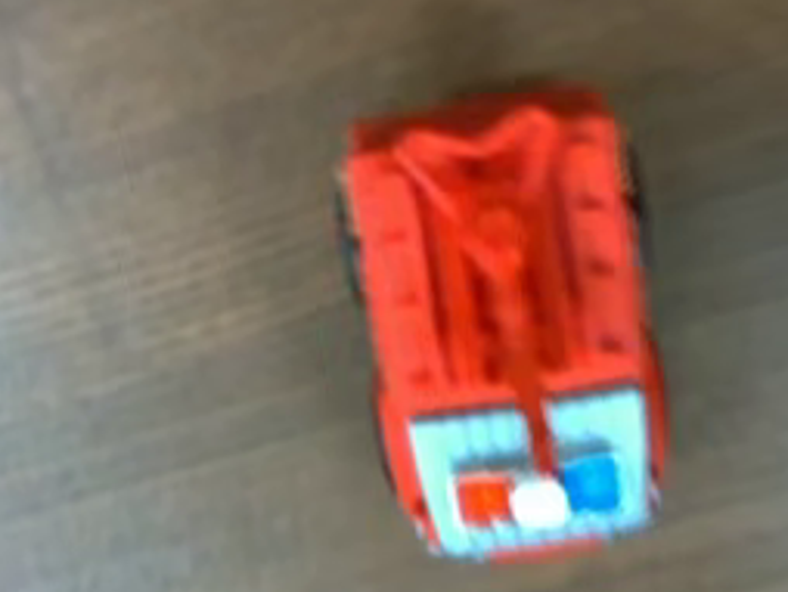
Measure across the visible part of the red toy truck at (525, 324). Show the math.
Physical span ≈ 4.6 cm
Opposite edges: (373, 345), (643, 308)
Span in the image = sqrt((643 - 373)^2 + (345 - 308)^2) = 273 px
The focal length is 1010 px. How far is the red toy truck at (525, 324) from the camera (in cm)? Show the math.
Depth = focal length * physical span / span in the image = 1010 * 4.6 / 273 = 17.0 cm
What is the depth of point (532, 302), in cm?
16.2
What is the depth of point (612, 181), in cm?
16.3
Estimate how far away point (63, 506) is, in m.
0.244
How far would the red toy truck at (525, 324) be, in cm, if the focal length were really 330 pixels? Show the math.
Depth = focal length * physical span / span in the image = 330 * 4.6 / 273 = 5.6 cm
